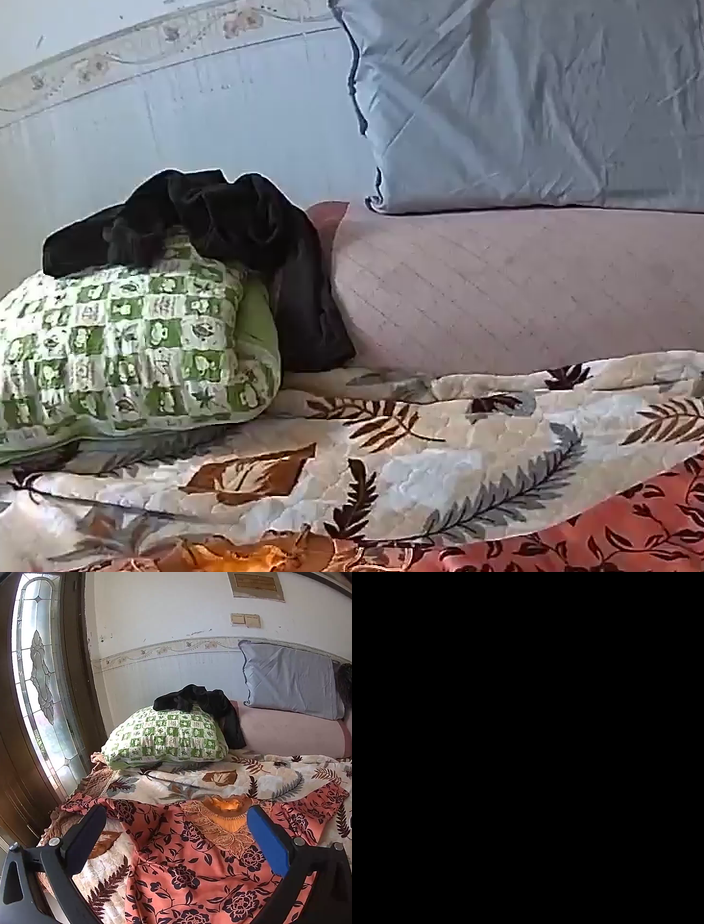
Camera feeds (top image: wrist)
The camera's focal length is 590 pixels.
Please report the distance between the lens and the sleeve located at (612,528). Roughly is fine. about 18 inches
Please report the distance between the lens and point (592,521). Roughly is fine. about 19 inches
Please report the distance between the lens and point (467,504). Roughly is fine. about 21 inches
Please report the distance between the lens and point (334,488). Roughly is fine. about 22 inches
Please report the distance between the lens and point (251,534). Roughly is fine. about 21 inches
